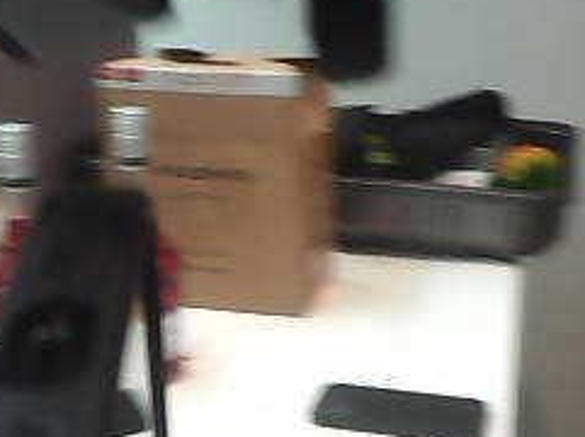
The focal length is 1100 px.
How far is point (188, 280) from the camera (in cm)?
133.9
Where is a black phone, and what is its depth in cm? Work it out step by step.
Position in the image: (350, 406)
Edge pixels: (317, 403), (481, 423)
Apparent size = √((481 - 317)² + (423 - 403)²) = 165 px
True size ≈ 15.3 cm
Depth = focal length · true size / apparent size = 1100 · 15.3 / 165 = 102.0 cm
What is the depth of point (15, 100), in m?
1.50
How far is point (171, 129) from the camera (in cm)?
127.8
